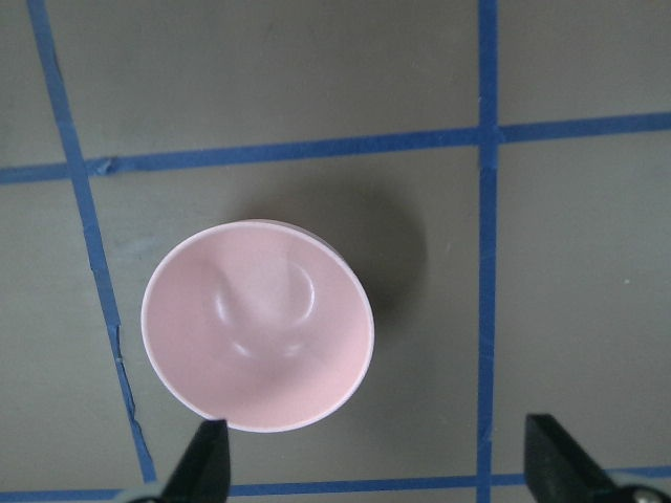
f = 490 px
The fingertips will meet the bowl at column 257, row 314 after a gripper-frame move of 6.3 centimeters to the left, 0.4 centimeters up and 14.3 centimeters forward.
